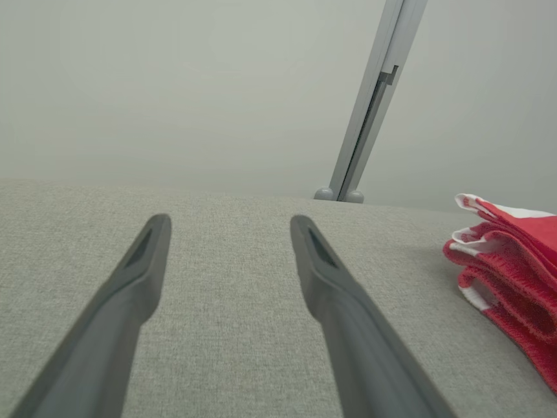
Prompt: Determine the distance from the spot at <525, 300> to the garment located at <552, 288>. Reply in plain English.
Response: Best guess: 0.029 m.

Prompt: distance camera the spot at <413, 327>
Reply in plain English.
Response: Roughly 0.236 m from the viewpoint.

Prompt: i need the depth for the garment located at <552, 288>
Reply in plain English.
Response: Close to 0.215 m.

Prompt: Work out how far the spot at <147, 377> is from the camera's viewpoint. Reply in plain English.
Response: The depth is 0.169 m.

Prompt: Measure the straight-line distance from the spot at <147, 377> to the spot at <460, 407>. Reply in plain English.
Response: approx 0.179 m

Prompt: what depth is the spot at <460, 407> at
Reply in plain English.
Response: I'd estimate 0.192 m.

Prompt: What is the distance between the camera and the spot at <525, 300>? Reply in plain English.
Response: It's 0.241 m away.

